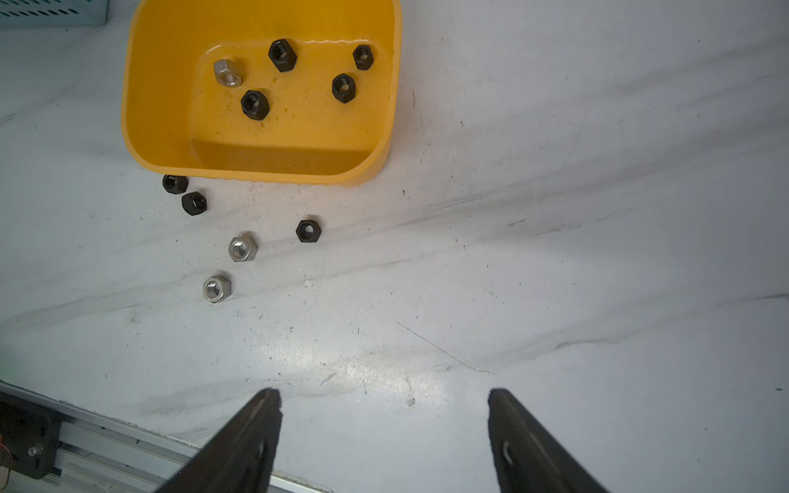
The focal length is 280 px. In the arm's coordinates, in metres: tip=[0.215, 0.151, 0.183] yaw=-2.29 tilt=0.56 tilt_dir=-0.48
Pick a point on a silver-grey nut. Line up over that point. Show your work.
Silver-grey nut: at (218, 284)
Going straight down, the gripper lands at: (411, 318)
Gap right in the image ≈ -0.205 m
Gap up in the image ≈ 0.026 m
Image right, in the arm's axes = (cos(yaw), sin(yaw)) = (cos(-2.29), sin(-2.29)) = (-0.659, -0.752)
Image up, in the arm's axes = (-sin(yaw), cos(yaw)) = (0.752, -0.659)
Move = gap right · image right + gap up · image up = -0.205 · (-0.659, -0.752) + 0.026 · (0.752, -0.659) = (0.155, 0.137) m
Target = tip + move = (0.215, 0.151) + (0.155, 0.137) = (0.370, 0.288) m
Distance to move = √(0.155² + 0.137²) = 0.207 m
Already lined up (within 0.02 m)? 0.207 ≥ 0.02, so no
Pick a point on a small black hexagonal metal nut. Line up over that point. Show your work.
Small black hexagonal metal nut: at (253, 101)
Going straight down, the gripper lands at: (411, 318)
Gap right in the image ≈ -0.166 m
Gap up in the image ≈ 0.204 m
Image right, in the arm's axes = (cos(yaw), sin(yaw)) = (cos(-2.29), sin(-2.29)) = (-0.659, -0.752)
Image up, in the arm's axes = (-sin(yaw), cos(yaw)) = (0.752, -0.659)
Move = gap right · image right + gap up · image up = -0.166 · (-0.659, -0.752) + 0.204 · (0.752, -0.659) = (0.263, -0.010) m
Target = tip + move = (0.215, 0.151) + (0.263, -0.010) = (0.478, 0.141) m
Distance to move = √(0.263² + (-0.010)²) = 0.263 m
Already lined up (within 0.02 m)? 0.263 ≥ 0.02, so no
